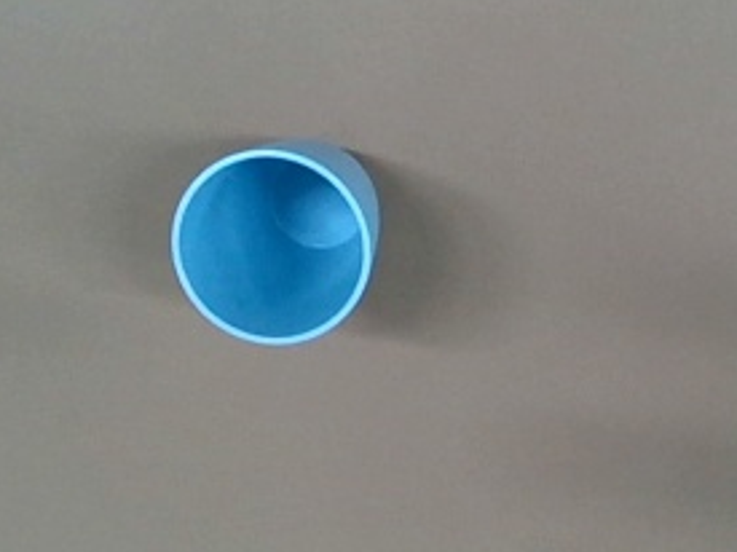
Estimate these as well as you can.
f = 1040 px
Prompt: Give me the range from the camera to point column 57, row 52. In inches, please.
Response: I'd estimate 20.1 inches.

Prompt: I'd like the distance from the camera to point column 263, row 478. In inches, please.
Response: 21.9 inches.

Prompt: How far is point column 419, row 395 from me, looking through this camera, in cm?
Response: The depth is 53.2 centimeters.

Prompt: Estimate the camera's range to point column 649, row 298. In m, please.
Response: Estimated at 0.503 meters.

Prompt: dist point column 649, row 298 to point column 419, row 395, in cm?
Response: About 12.6 centimeters, straight-line.

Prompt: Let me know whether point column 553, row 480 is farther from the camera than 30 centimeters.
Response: yes

